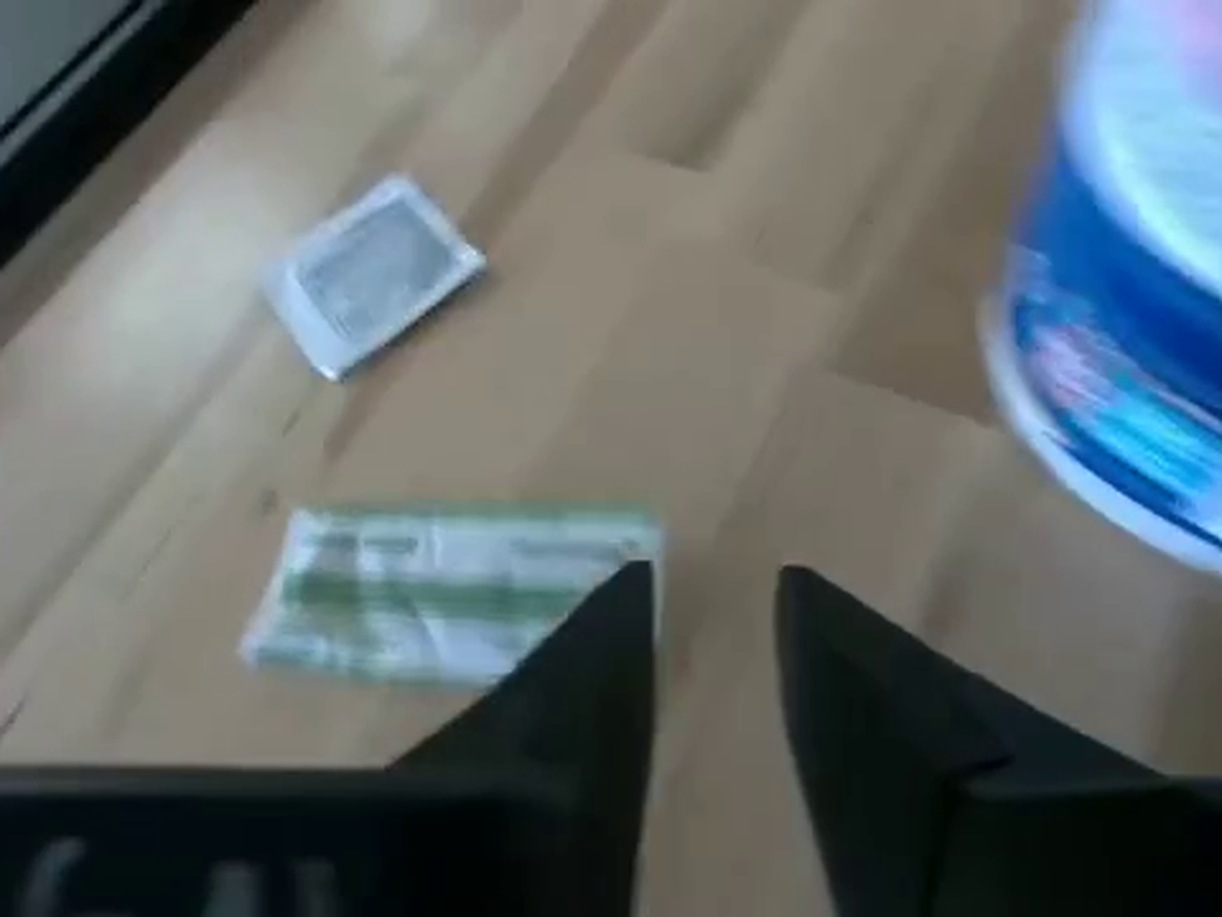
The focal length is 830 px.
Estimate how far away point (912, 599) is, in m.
0.175
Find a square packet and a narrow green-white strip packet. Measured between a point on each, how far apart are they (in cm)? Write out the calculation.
Square packet: at (385, 258), depth ~ 23.4 cm
Narrow green-white strip packet: at (421, 594), depth ~ 19.1 cm
Difference in the image plane ~ 9.2 cm
Depth difference = 23.4 - 19.1 = 4.3 cm
Straight-line distance = sqrt(difference in the image plane**2 + depth difference**2) = sqrt(9.2**2 + 4.3**2) = 10.2 cm
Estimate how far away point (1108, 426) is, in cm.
15.8
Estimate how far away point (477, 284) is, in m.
0.229
